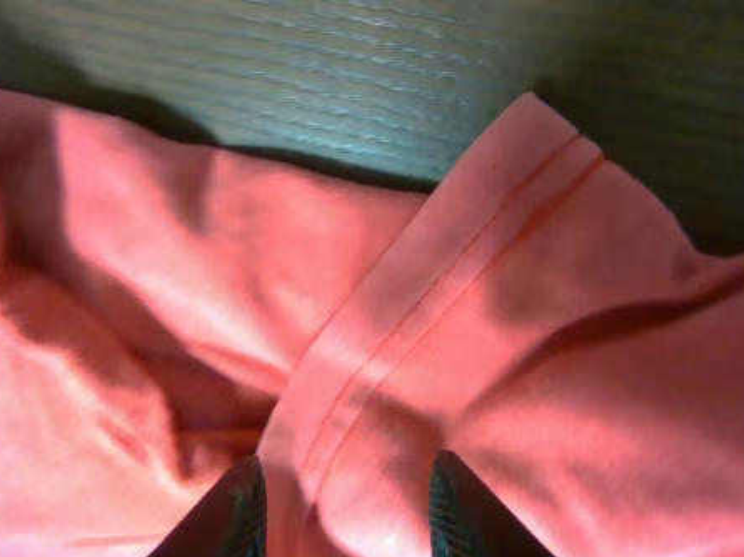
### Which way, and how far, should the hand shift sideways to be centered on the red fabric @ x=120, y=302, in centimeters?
I'd say 5.4 centimeters to the left.

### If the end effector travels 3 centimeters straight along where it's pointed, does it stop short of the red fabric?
yes

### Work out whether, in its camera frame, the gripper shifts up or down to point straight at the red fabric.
Up from the camera's view.

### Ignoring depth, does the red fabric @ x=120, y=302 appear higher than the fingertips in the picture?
Yes.

